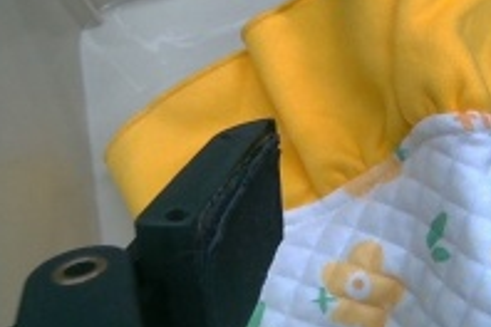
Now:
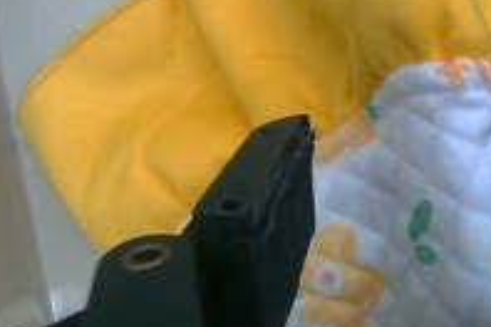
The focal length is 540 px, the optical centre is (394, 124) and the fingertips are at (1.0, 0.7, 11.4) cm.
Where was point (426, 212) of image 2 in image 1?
[442, 222]
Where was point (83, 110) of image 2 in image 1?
[163, 150]
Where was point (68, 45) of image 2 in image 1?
[157, 98]
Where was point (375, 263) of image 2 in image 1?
[397, 271]
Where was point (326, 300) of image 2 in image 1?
[354, 303]
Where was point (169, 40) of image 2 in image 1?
[238, 99]
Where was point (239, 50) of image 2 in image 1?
[296, 107]
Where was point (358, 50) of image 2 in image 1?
[396, 105]
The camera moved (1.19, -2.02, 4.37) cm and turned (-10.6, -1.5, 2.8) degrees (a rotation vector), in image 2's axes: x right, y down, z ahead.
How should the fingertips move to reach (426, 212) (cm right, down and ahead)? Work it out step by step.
In image 1: (442, 222)
Lens distortion: small
With the camera's turn undone = (442, 222) rotated by (10.6, 1.5, -2.8) degrees = (458, 118)
Disparity in y = 118 - 212 = -94 px
Pixels from centre = 118 - 124 = -6 px
Depth = (focal length * move down - pixels from centre * move ahead) / disparity = (540 * (-2.02) - (-6) * 4.37) / (-94) = (-1090.8 - (-26.22)) / (-94) = -1064.58 / (-94) = 11.3 cm
Right of the camera = (x - centre x) * depth / focal length = (426 - 394) * 11.3 / 540 = 0.7 cm
Down from the camera = (y - centre y) * depth / focal length = (212 - 124) * 11.3 / 540 = 1.8 cm
Offset = (right, down, depth) - fingertips = (0.7, 1.8, 11.3) - (1.0, 0.7, 11.4) = (-0.3, 1.1, -0.1) cm
Between the fingers? maybe
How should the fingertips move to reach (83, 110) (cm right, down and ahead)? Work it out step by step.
In image 1: (163, 150)
Lens distortion: small
With the camera's turn undone = (163, 150) rotated by (10.6, 1.5, -2.8) degrees = (177, 61)
Disparity in x = 177 - 83 = 94 px
Pixels from centre = 177 - 394 = -217 px
Depth = (focal length * move right - pixels from centre * move ahead) / disparity = (540 * 1.19 - (-217) * 4.37) / 94 = (642.6 - (-948.29)) / 94 = 1590.89 / 94 = 16.9 cm
Right of the camera = (x - centre x) * depth / focal length = (83 - 394) * 16.9 / 540 = -9.7 cm
Down from the camera = (y - centre y) * depth / focal length = (110 - 124) * 16.9 / 540 = -0.4 cm
Offset = (right, down, depth) - fingertips = (-9.7, -0.4, 16.9) - (1.0, 0.7, 11.4) = (-10.7, -1.1, 5.5) cm
Between the fingers? no
